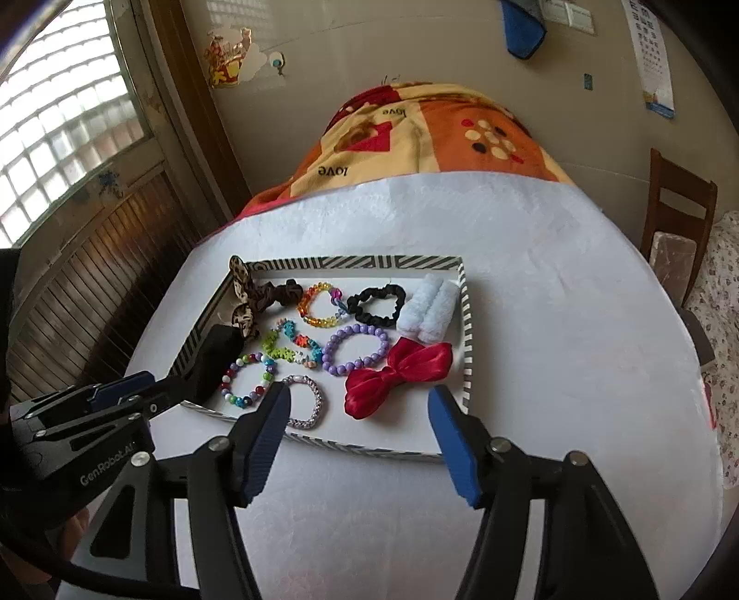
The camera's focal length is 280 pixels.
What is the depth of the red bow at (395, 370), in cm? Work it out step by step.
Physical span ≈ 10.6 cm
Edge pixels: (345, 396), (449, 343)
Span in the image = √((449 − 345)² + (396 − 343)²) = 117 px
Depth = focal length × physical span ÷ span in the image = 280 × 10.6 ÷ 117 = 25.4 cm
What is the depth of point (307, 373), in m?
0.30
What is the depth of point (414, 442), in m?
0.23
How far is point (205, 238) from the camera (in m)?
0.51
